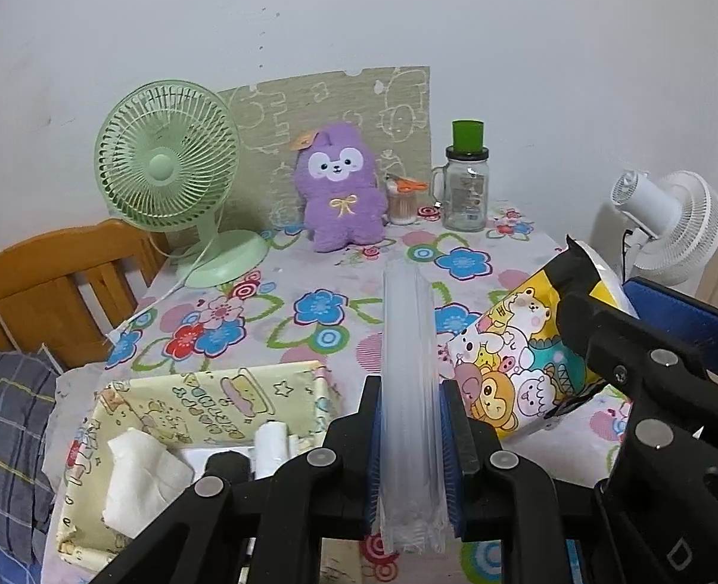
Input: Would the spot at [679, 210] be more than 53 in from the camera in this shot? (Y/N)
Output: N
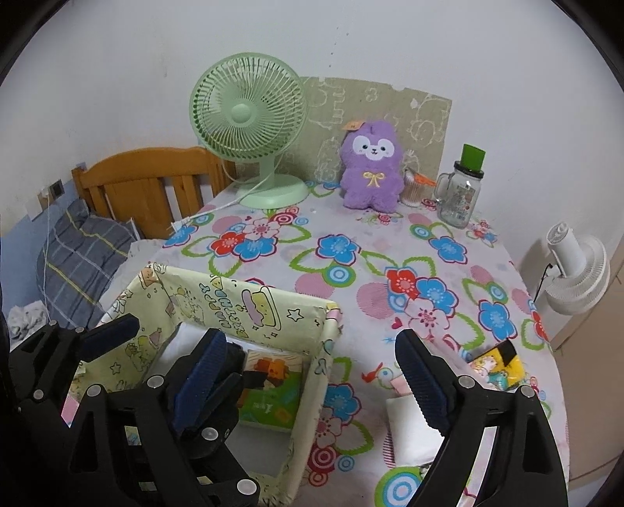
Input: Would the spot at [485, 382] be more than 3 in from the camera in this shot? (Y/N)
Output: Y
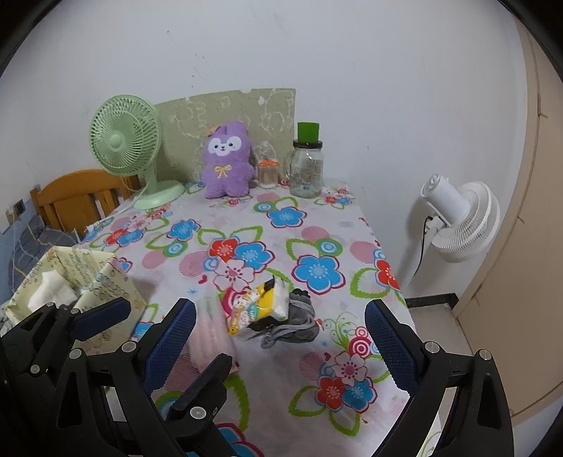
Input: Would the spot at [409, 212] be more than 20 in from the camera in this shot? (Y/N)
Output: Y
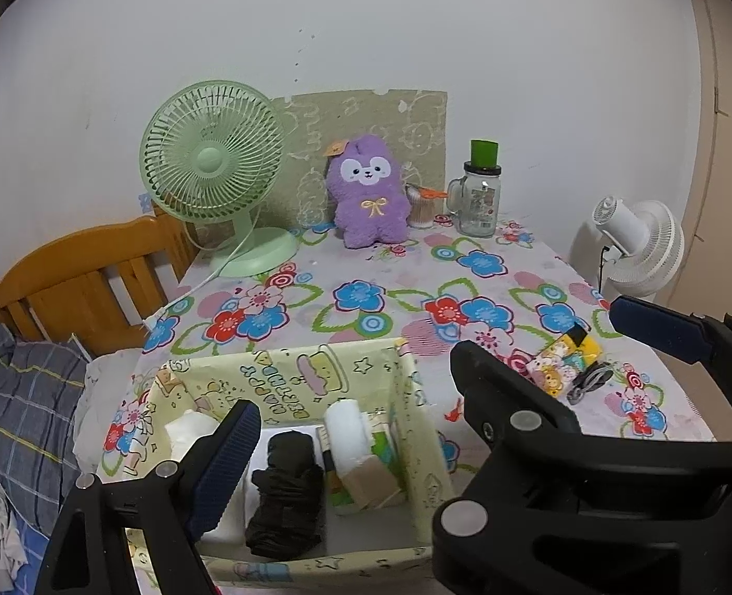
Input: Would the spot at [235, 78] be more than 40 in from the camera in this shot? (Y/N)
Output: N
